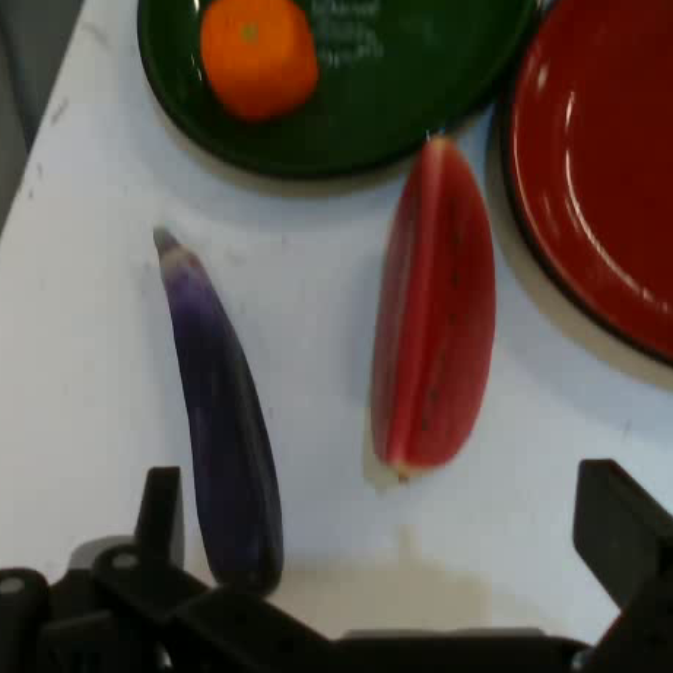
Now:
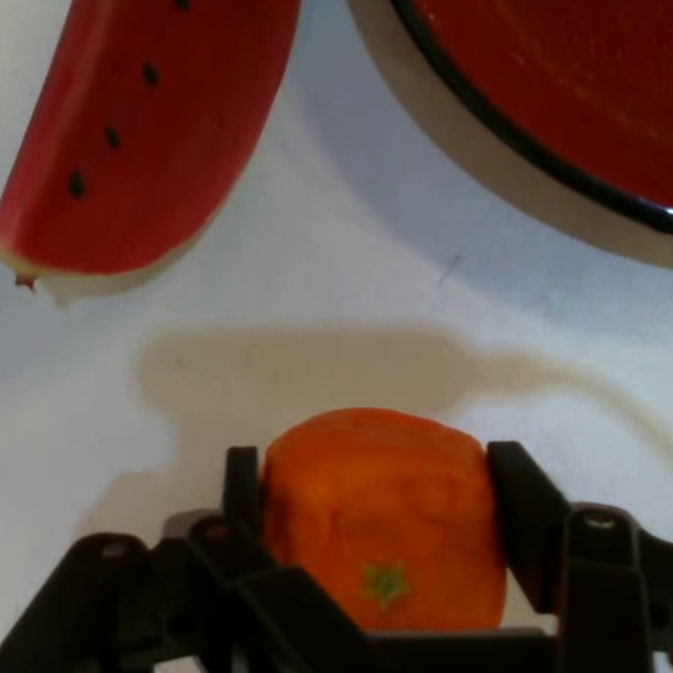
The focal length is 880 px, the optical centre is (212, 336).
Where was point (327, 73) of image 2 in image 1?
[517, 329]
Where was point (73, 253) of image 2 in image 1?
[424, 458]
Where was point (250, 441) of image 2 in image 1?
hidden
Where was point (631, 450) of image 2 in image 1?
out of view
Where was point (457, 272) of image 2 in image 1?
[631, 430]
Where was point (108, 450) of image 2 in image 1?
[436, 579]
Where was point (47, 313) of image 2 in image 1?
[375, 500]
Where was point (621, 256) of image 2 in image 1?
out of view
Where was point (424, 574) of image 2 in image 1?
out of view
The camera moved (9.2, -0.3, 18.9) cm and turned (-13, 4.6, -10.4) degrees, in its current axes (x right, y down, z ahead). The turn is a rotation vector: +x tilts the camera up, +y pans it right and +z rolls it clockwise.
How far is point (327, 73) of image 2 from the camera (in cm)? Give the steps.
Match in image 1: (517, 329)
Lens distortion: small
With the camera's turn undone = (517, 329) rotated by (13, -4.6, 10.4) degrees = (460, 179)
Shift in x = 460 - 327 = 133 px
Pixels from centre = 460 - 212 = 248 px
Depth = (focal length * move right - pixels from centre * move ahead) / shift = (880 * 9.2 - 248 * 18.9) / 133 = (8096 - 4687.2) / 133 = 3408.8 / 133 = 25.6 cm
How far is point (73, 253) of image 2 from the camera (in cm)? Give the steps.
Match in image 1: (424, 458)
Lens distortion: small
With the camera's turn undone = (424, 458) rotated by (13, -4.6, 10.4) degrees = (342, 287)
Shift in x = 342 - 73 = 269 px
Pixels from centre = 342 - 212 = 130 px
Depth = (focal length * move right - pixels from centre * move ahead) / shift = (880 * 9.2 - 130 * 18.9) / 269 = (8096 - 2457) / 269 = 5639 / 269 = 21.0 cm
